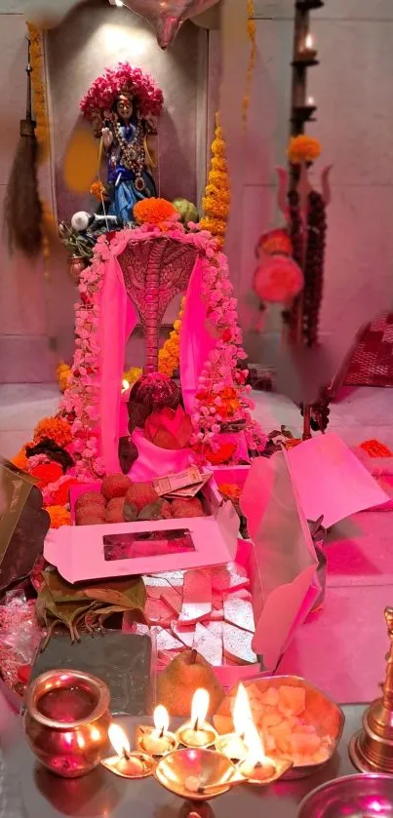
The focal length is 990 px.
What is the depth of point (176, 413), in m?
1.618
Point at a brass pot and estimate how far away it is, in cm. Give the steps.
Position in the image: (65, 727)
Edges: (64, 670), (70, 777)
Apparent size = √((70 − 64)² + (777 − 670)²) = 107 px
Physical size ≈ 9.4 cm
Distance from the camera = focal length × physical size ÷ apparent size = 990 × 9.4 ÷ 107 = 87.0 cm
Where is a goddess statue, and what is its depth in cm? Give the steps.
Position in the image: (125, 135)
Edges: (123, 62), (131, 222)
Apparent size = √((131 − 123)² + (222 − 62)²) = 160 px
Physical size ≈ 38.6 cm
Distance from the camera = focal length × physical size ÷ apparent size = 990 × 38.6 ÷ 160 = 238.8 cm
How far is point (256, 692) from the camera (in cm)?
96.0
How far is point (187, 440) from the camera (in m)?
1.593
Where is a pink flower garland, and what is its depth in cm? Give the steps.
Position in the image: (212, 370)
Edges: (48, 492), (216, 245)
Apparent size = √((216 − 48)² + (492 − 245)²) = 299 px
Physical size ≈ 45.6 cm
Distance from the camera = focal length × physical size ÷ apparent size = 990 × 45.6 ÷ 299 = 151.0 cm
